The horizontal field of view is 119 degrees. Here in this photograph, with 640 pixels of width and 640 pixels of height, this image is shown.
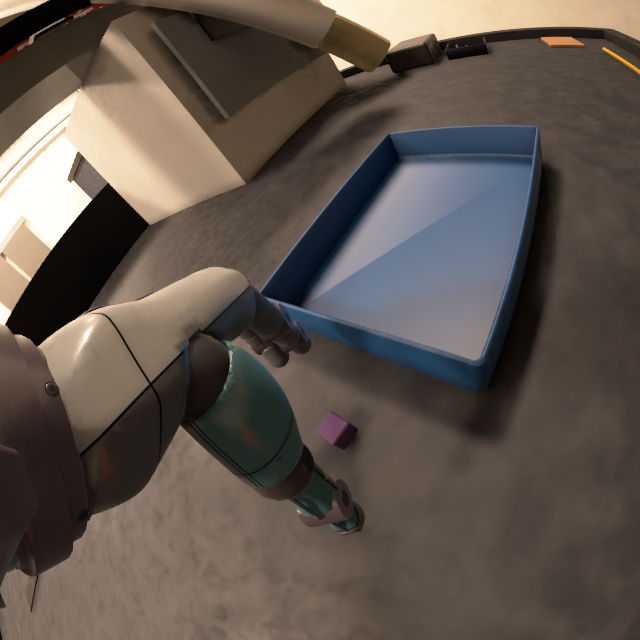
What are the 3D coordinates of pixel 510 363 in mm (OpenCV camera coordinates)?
(173, 39, 240)

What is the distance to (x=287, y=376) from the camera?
0.364 metres

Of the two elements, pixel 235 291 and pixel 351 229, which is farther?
pixel 351 229

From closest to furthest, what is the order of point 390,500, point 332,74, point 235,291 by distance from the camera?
point 235,291, point 390,500, point 332,74

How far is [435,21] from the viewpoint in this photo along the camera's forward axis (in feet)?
7.735

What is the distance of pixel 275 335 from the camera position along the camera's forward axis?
8.10 inches

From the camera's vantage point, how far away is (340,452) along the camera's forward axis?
0.906 feet

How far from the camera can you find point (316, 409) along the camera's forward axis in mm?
318

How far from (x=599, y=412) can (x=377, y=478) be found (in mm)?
204

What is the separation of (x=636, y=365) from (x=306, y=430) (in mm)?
335

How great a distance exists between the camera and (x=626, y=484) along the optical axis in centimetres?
12.6

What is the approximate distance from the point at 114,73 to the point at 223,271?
1.054 meters

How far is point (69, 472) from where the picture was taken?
44 mm

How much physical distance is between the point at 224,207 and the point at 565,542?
1.008 m

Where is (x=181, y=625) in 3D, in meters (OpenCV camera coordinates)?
(-0.168, 0.371, 0.212)

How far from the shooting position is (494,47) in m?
0.814

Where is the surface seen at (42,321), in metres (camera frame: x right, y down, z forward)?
(-1.299, 0.007, 1.025)

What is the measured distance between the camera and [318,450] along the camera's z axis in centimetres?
28.8

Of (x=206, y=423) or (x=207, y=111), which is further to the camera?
(x=207, y=111)

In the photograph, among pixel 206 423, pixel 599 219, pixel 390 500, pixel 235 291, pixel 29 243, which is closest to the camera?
pixel 206 423

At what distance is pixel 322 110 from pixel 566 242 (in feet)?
3.806

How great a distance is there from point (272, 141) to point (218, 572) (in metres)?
1.153

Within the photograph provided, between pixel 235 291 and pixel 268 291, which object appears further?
pixel 268 291
